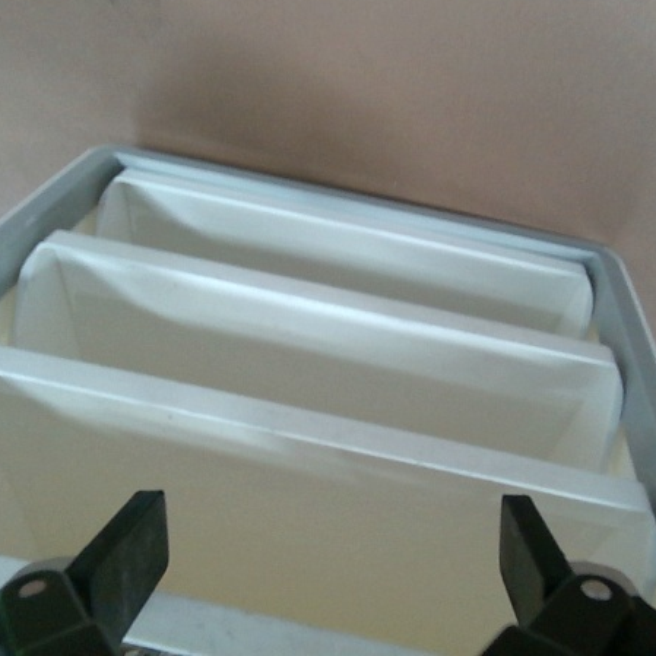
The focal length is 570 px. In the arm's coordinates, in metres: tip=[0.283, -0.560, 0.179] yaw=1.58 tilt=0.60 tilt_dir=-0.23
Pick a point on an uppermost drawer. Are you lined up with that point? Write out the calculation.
Uppermost drawer: pixel (249, 620)
Where the gripper would land if lowered straight down: (353, 438)
Gap right in the image: about -0.019 m
Gap up in the image: about -0.012 m
Image right, in the arm's axes = (cos(yaw), sin(yaw)) = (cos(1.58), sin(1.58)) = (-0.009, 1.000)
Image up, in the arm's axes = (-sin(yaw), cos(yaw)) = (-1.000, -0.009)
Move = gap right * image right + gap up * image up = -0.019 * (-0.009, 1.000) + (-0.012) * (-1.000, -0.009) = (0.012, -0.019) m
New position = tip + move = (0.283, -0.560) + (0.012, -0.019) = (0.295, -0.579) m
Distance to move = sqrt(0.012^2 + (-0.019)^2) = 0.022 m
Lined up (within 0.02 m)? 0.022 >= 0.02, so no
